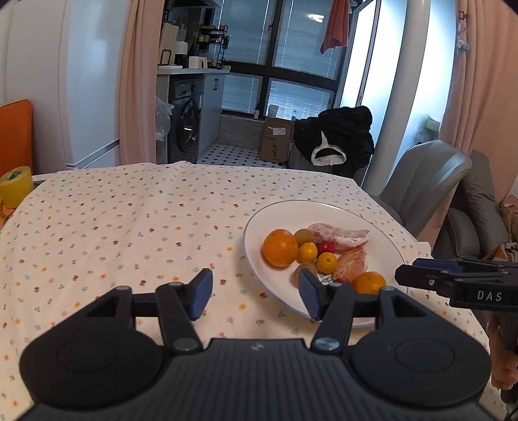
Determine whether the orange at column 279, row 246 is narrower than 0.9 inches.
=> No
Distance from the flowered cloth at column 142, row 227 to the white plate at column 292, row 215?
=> 8.0 inches
